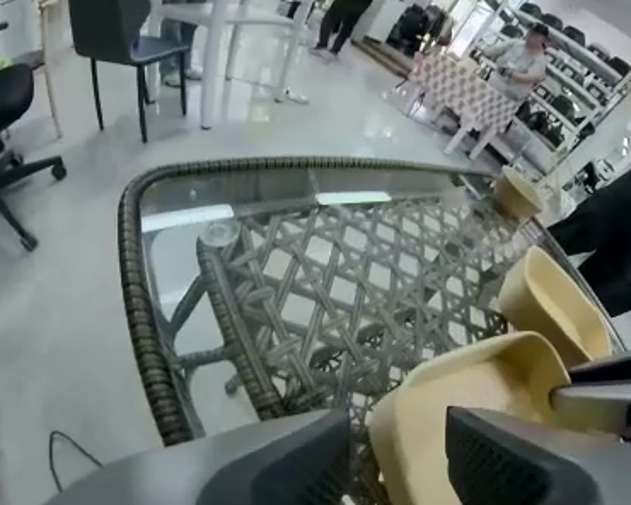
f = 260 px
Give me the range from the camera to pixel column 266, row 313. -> 0.6 feet.
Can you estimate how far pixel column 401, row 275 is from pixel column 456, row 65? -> 8.7 feet.
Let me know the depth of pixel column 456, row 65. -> 6.1 feet.
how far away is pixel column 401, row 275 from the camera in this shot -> 0.7 feet.
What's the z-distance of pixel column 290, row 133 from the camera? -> 5.3 feet.
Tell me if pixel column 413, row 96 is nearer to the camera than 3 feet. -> No.
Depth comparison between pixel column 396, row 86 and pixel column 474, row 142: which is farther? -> Pixel column 396, row 86.
